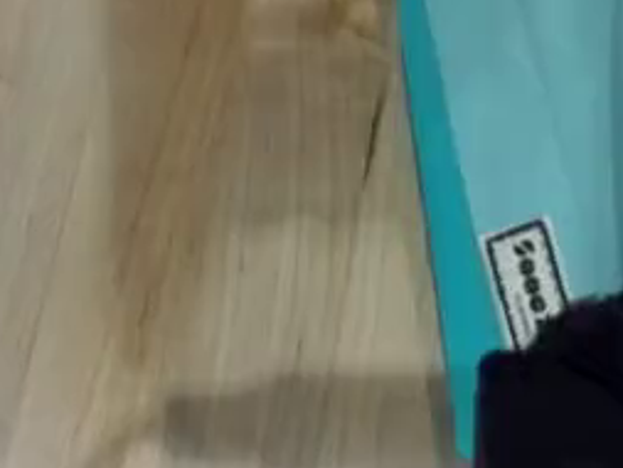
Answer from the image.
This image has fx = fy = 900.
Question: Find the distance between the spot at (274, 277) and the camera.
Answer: 280 millimetres.

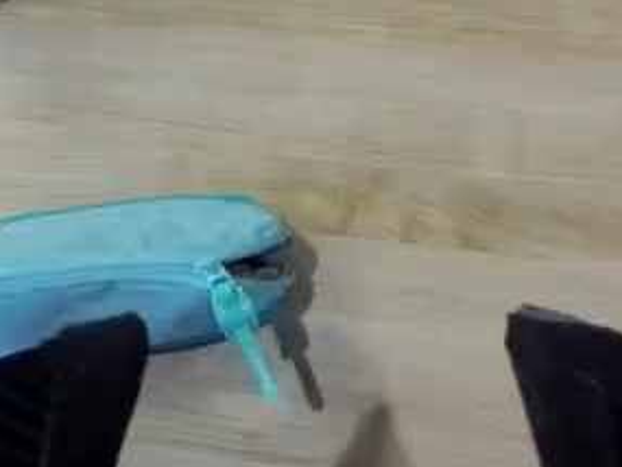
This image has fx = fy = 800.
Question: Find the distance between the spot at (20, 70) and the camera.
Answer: 551 millimetres.

